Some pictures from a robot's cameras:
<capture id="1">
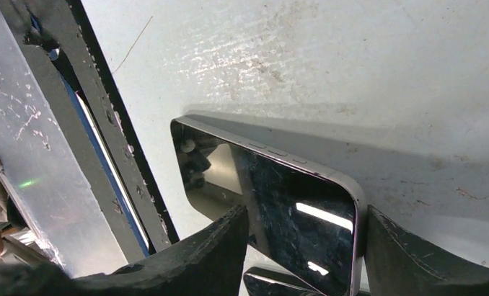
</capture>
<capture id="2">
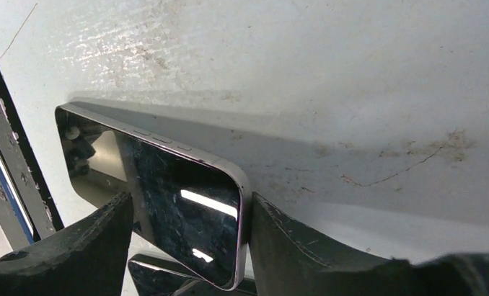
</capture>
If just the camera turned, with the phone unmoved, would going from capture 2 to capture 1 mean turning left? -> Yes.
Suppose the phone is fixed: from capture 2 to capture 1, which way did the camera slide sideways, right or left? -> Left.
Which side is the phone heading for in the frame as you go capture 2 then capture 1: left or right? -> Right.
